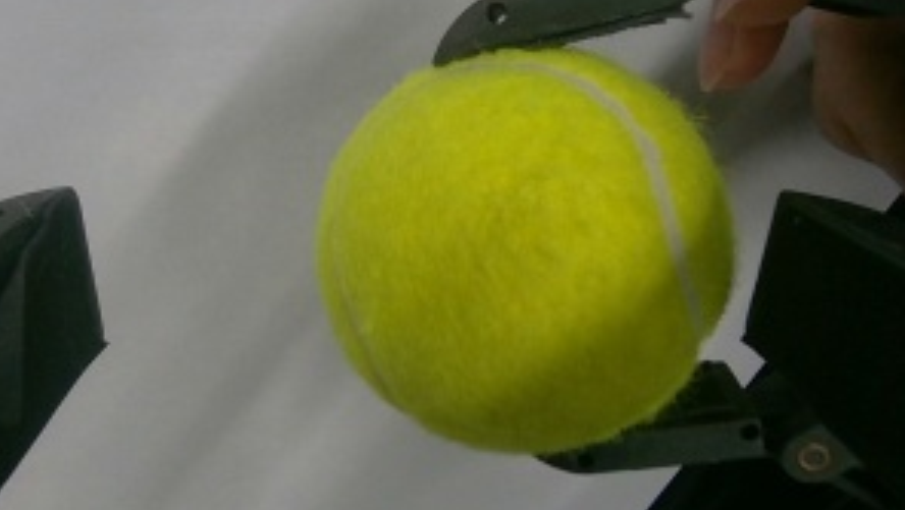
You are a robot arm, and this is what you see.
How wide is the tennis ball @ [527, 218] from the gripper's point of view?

2.4 in wide.

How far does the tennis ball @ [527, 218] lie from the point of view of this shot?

Maybe 3.3 in.

